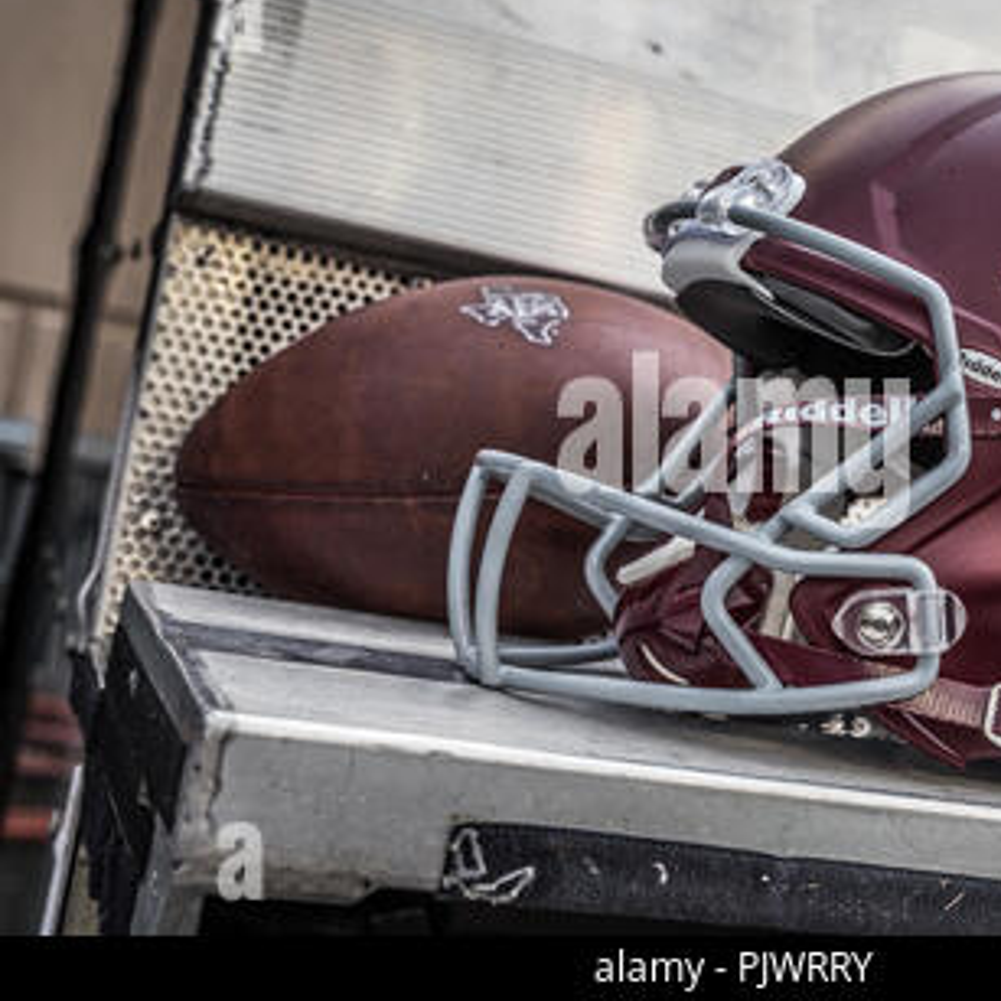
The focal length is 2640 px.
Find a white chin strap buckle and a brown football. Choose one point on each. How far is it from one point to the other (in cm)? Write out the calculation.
White chin strap buckle: pixel (901, 621), depth ≈ 88.3 cm
Brown football: pixel (412, 441), depth ≈ 105.3 cm
Gap in the image plane ≈ 19.4 cm
Depth gap = 105.3 - 88.3 = 17.0 cm
Total distance = √(gap in the image plane² + depth gap²) = √(19.4² + 17.0²) = 25.8 cm
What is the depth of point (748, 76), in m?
1.25
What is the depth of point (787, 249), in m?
0.89
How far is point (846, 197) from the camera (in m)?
0.91
